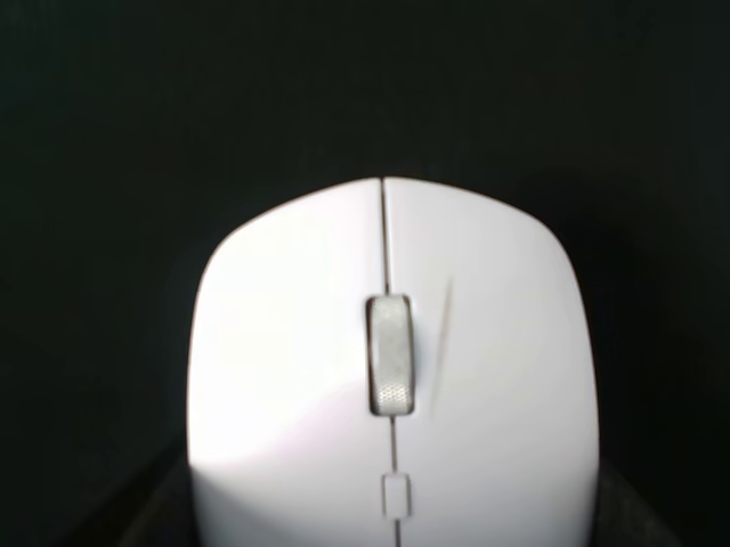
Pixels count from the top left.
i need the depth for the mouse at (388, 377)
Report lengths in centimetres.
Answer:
About 8.6 cm from the camera.
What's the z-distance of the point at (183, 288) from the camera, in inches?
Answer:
Roughly 5.1 in from the viewpoint.
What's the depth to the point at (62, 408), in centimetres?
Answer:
Its depth is about 13.9 cm.
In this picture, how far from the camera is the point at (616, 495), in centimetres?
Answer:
The depth is 8.8 cm.
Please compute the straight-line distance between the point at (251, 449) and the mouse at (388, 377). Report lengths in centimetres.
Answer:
Just about 1.9 cm.
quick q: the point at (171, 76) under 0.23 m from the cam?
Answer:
yes
